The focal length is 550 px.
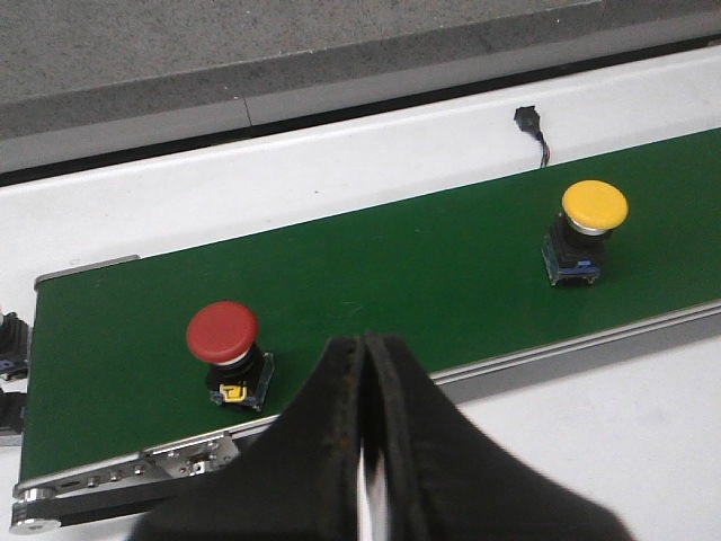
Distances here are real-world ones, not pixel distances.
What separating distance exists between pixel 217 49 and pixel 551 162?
341 millimetres

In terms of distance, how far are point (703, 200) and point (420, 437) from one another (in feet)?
1.443

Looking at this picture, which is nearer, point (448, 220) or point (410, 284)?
point (410, 284)

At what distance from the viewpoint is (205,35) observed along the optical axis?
21.13 inches

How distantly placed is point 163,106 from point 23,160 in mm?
158

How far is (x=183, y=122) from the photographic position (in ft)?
1.840

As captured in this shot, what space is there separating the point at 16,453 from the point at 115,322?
130mm

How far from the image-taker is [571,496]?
0.064 meters

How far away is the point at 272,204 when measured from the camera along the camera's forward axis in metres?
0.537

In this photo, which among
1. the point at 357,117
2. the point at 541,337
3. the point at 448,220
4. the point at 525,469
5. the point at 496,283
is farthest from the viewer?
the point at 357,117

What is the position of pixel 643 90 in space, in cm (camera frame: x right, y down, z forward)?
(30.7, -16.8, 60.5)

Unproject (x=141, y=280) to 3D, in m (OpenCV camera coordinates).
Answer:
(-0.163, 0.026, 0.412)

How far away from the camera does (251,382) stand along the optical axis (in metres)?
0.338

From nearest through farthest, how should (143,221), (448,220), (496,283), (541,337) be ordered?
(541,337)
(496,283)
(448,220)
(143,221)

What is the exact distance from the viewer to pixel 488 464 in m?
0.070

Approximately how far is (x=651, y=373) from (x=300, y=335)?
0.270 m

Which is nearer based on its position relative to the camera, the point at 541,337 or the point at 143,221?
the point at 541,337

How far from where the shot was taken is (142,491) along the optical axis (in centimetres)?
34.0

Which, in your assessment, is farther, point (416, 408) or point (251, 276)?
point (251, 276)

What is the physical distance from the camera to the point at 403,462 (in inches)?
2.81

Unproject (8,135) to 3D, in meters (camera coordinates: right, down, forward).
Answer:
(-0.331, -0.103, 0.523)

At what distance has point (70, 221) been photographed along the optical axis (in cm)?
53.3

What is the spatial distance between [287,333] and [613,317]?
0.729ft
